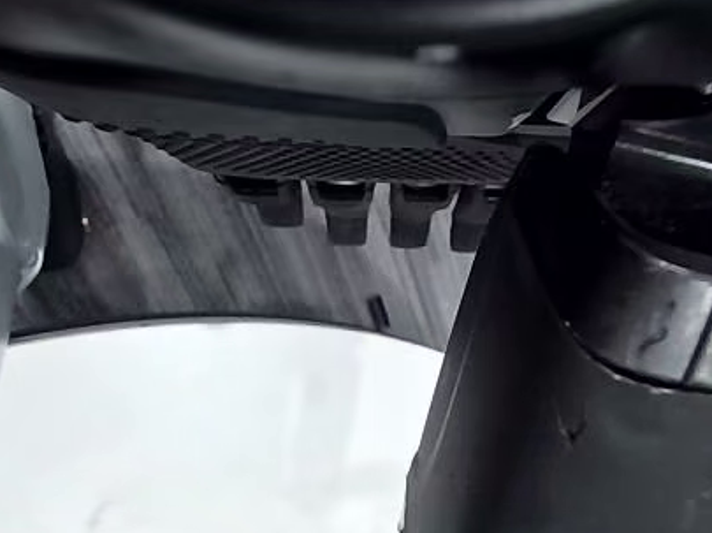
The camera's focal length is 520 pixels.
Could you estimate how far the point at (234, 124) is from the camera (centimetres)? 6.7 cm
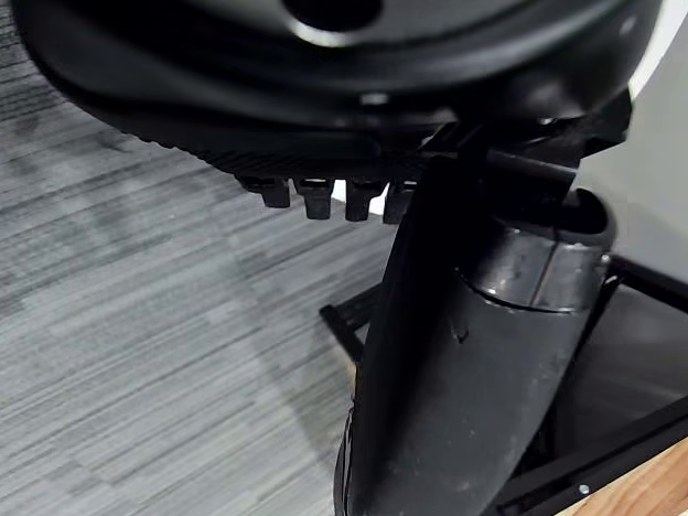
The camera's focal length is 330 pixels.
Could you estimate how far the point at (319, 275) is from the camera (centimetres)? 79.8 cm
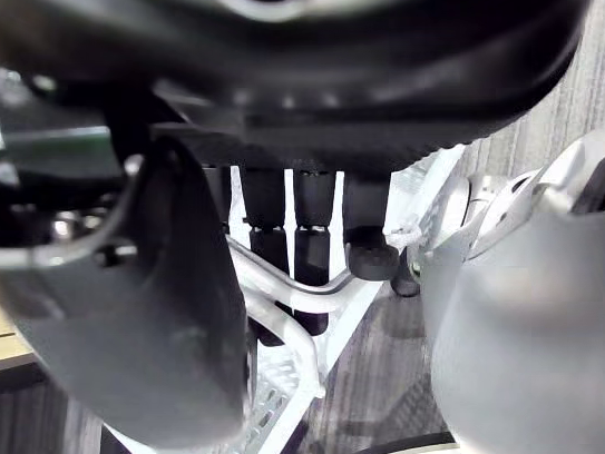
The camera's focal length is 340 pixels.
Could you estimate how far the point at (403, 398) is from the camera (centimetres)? 62.4 cm
